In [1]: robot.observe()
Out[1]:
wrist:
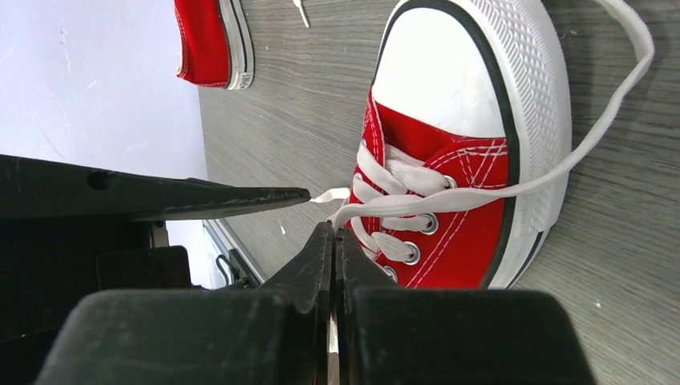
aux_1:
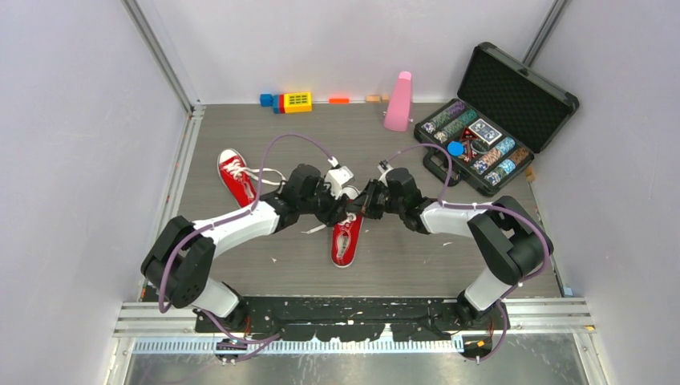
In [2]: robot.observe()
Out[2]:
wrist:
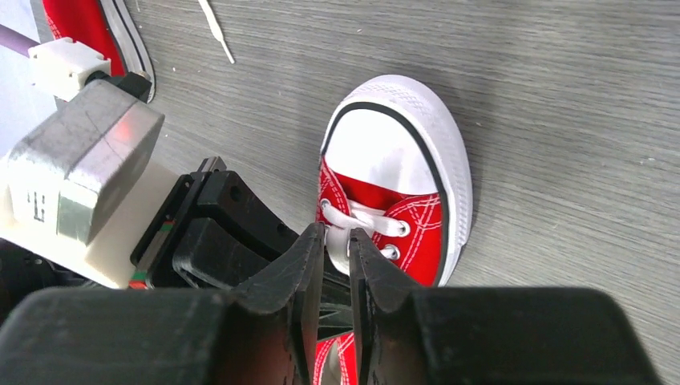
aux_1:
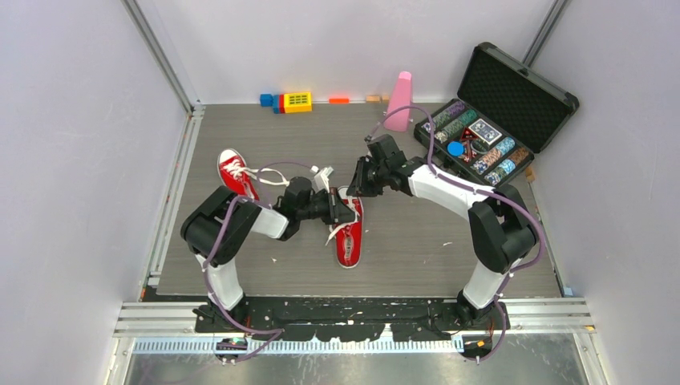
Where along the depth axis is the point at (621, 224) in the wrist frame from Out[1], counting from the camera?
12.1 cm
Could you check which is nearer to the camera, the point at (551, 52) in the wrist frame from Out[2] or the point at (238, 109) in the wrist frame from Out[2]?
the point at (551, 52) in the wrist frame from Out[2]
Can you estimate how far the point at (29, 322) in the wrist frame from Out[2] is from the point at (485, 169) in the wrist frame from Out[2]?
19.2 cm
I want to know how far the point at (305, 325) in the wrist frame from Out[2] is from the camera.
10.1 cm
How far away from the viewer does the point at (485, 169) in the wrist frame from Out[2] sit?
18.9 cm
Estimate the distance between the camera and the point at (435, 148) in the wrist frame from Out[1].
13.3 cm
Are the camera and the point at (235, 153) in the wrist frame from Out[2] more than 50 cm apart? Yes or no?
no
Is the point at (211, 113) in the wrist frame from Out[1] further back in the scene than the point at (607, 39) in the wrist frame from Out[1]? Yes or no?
yes
